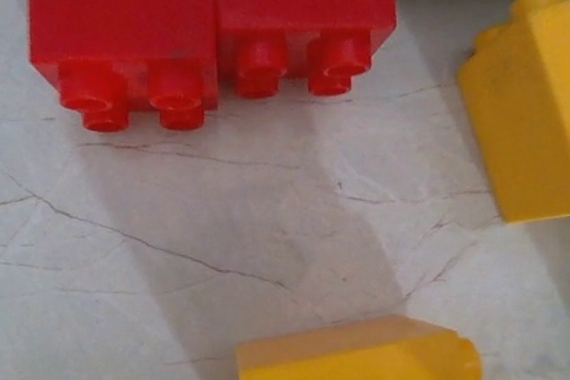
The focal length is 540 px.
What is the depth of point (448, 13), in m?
0.13
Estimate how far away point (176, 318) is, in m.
0.12
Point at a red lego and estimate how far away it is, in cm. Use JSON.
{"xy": [123, 24], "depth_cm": 9.1}
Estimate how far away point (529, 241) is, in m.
0.13
